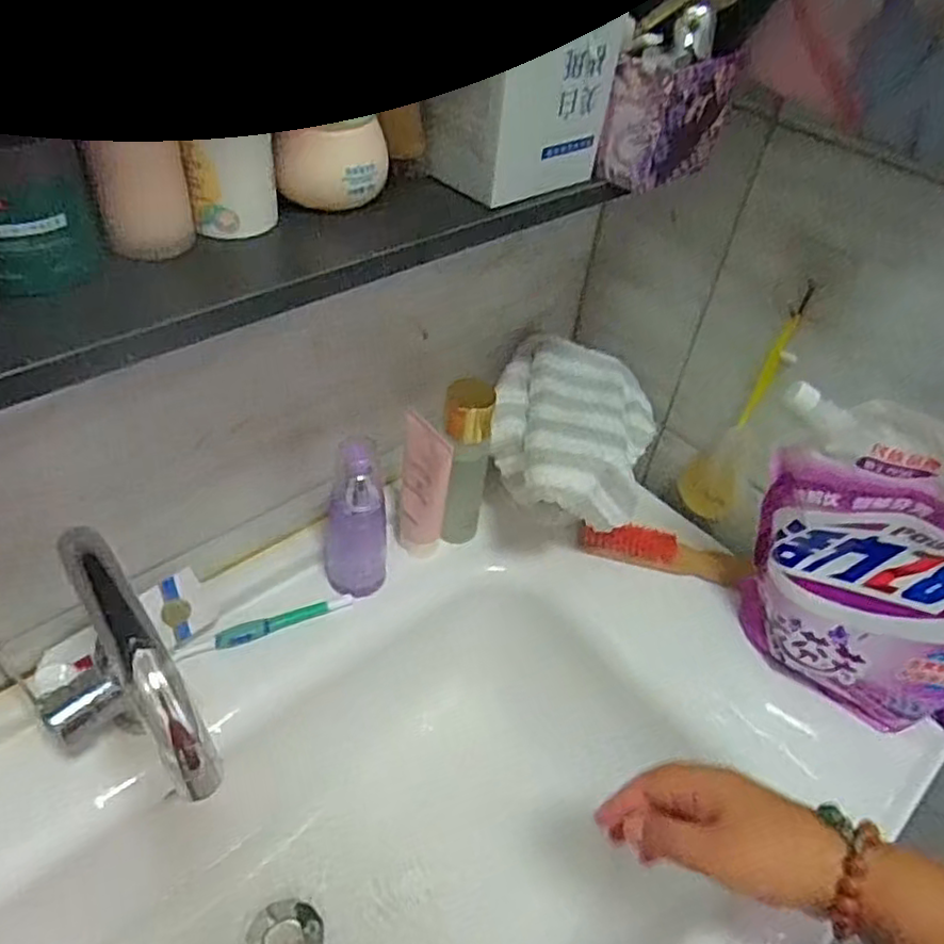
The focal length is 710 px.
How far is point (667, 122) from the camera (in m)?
0.431
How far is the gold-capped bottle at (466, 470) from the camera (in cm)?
62.7
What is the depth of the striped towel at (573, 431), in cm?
65.5
